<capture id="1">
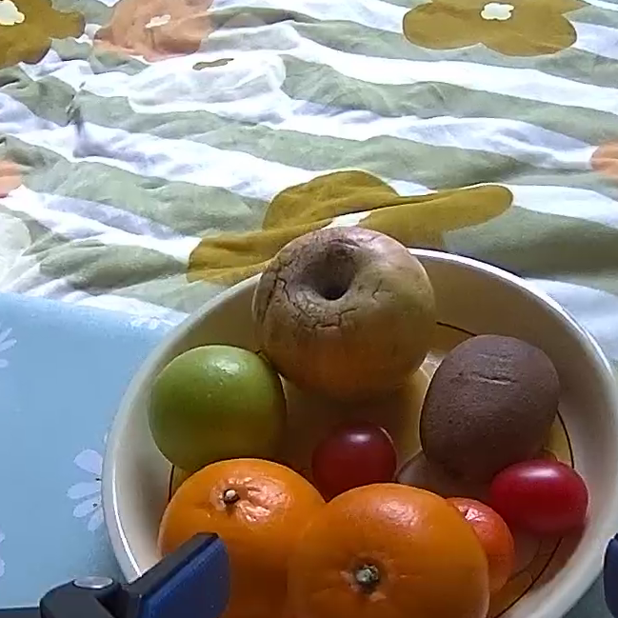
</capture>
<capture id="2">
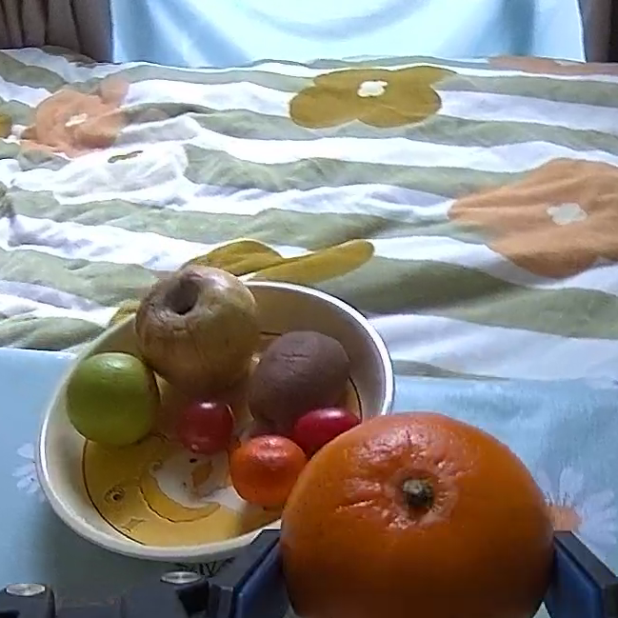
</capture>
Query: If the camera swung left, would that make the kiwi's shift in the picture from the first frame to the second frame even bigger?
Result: no
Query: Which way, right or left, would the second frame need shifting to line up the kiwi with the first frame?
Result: right
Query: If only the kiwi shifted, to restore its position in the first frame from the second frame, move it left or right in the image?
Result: right
